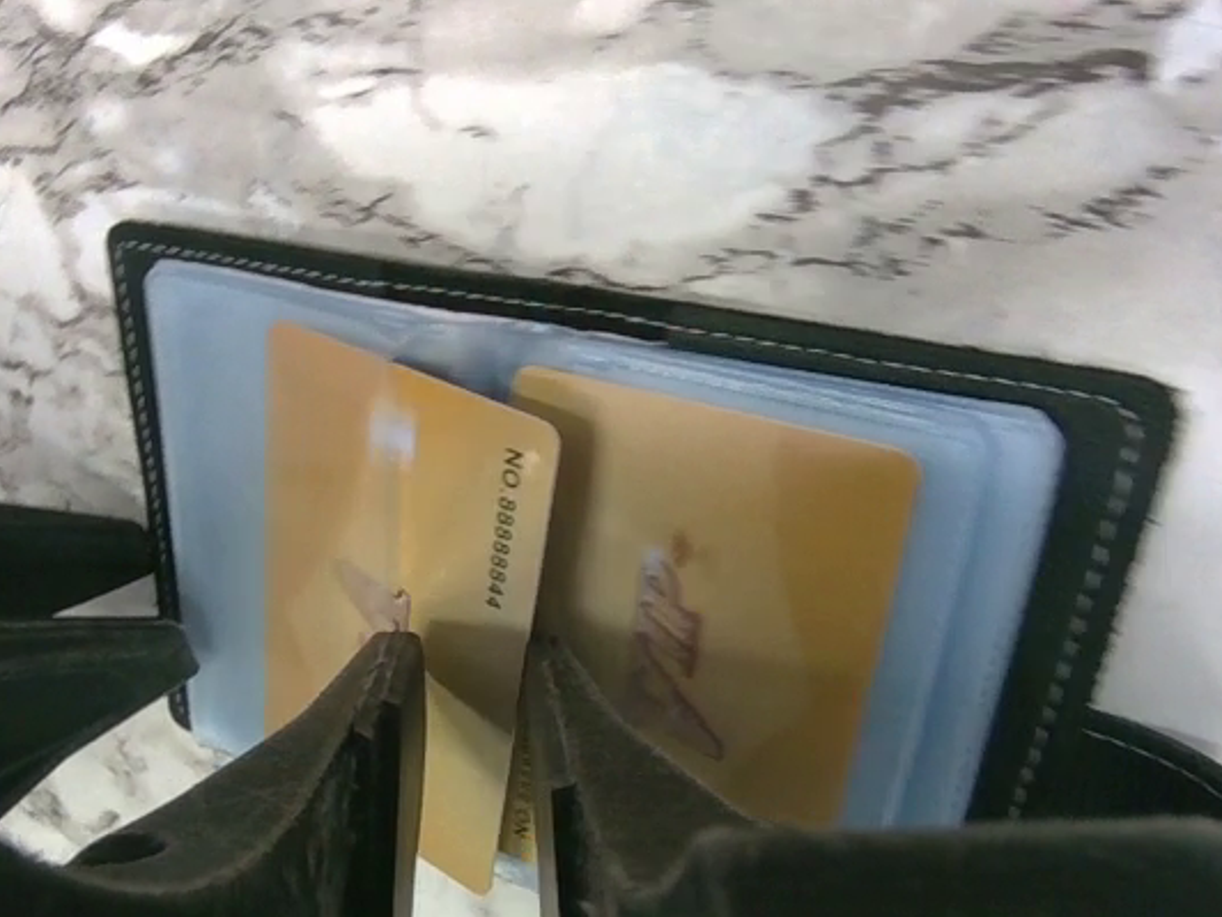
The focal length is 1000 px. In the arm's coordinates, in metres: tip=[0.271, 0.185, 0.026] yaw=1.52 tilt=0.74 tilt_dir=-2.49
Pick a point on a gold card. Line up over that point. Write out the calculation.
Gold card: at (729, 522)
Going straight down, the gripper lands at: (473, 654)
Error right in the picture ~ 0.037 m
Error up in the picture ~ 0.026 m
Picture right, in the arm's axes = (cos(yaw), sin(yaw)) = (cos(1.52), sin(1.52)) = (0.051, 0.999)
Picture up, in the arm's axes = (-sin(yaw), cos(yaw)) = (-0.999, 0.051)
Move = error right * picture right + error up * picture up = 0.037 * (0.051, 0.999) + 0.026 * (-0.999, 0.051) = (-0.024, 0.038) m
Target = tip + move = (0.271, 0.185) + (-0.024, 0.038) = (0.247, 0.223) m
Length of the move = sqrt((-0.024)**2 + 0.038**2) = 0.045 m
Lined up before moving (within 0.02 m)? 0.045 >= 0.02, so no
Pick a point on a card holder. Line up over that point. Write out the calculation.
Card holder: at (1034, 435)
Going straight down, the gripper lands at: (473, 654)
Error right in the picture ~ 0.069 m
Error up in the picture ~ 0.040 m
Picture right, in the arm's axes = (cos(yaw), sin(yaw)) = (cos(1.52), sin(1.52)) = (0.051, 0.999)
Picture up, in the arm's axes = (-sin(yaw), cos(yaw)) = (-0.999, 0.051)
Move = error right * picture right + error up * picture up = 0.069 * (0.051, 0.999) + 0.040 * (-0.999, 0.051) = (-0.036, 0.071) m
Target = tip + move = (0.271, 0.185) + (-0.036, 0.071) = (0.235, 0.256) m
Length of the move = sqrt((-0.036)**2 + 0.071**2) = 0.080 m
Lined up before moving (within 0.02 m)? 0.080 >= 0.02, so no
